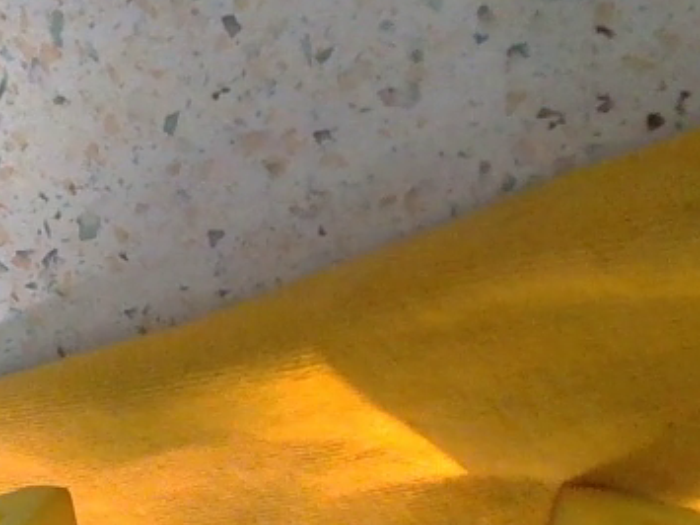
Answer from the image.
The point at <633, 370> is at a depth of 8.4 centimetres.
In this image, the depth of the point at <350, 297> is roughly 9.2 centimetres.
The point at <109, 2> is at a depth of 9.4 centimetres.
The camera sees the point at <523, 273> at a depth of 8.4 centimetres.
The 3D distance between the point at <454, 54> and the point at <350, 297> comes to 3.0 centimetres.
